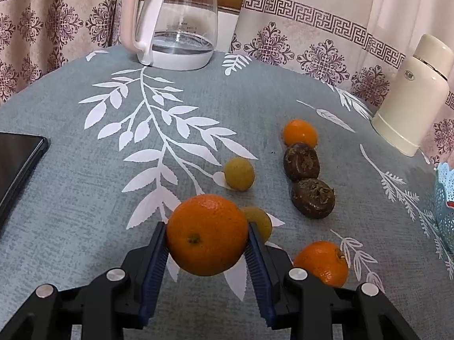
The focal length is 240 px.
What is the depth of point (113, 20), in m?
0.512
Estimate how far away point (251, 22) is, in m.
0.479
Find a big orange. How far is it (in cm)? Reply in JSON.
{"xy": [206, 233], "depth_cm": 10.0}
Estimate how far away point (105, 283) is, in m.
0.072
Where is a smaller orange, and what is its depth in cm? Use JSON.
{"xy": [296, 130], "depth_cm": 25.8}
